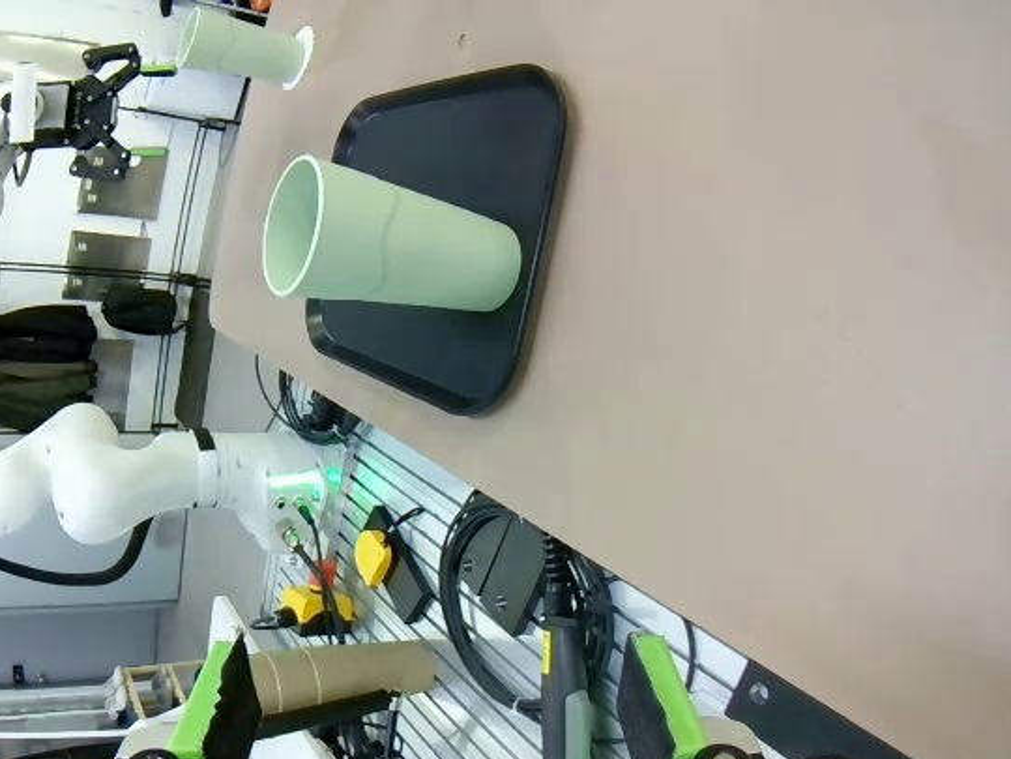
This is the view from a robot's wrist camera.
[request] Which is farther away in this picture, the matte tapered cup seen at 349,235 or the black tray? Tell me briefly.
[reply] The black tray lies farther out.
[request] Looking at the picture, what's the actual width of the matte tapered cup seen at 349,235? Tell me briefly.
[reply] Close to 0.073 meters.
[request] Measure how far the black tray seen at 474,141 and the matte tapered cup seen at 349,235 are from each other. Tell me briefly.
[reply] Close to 0.200 meters.
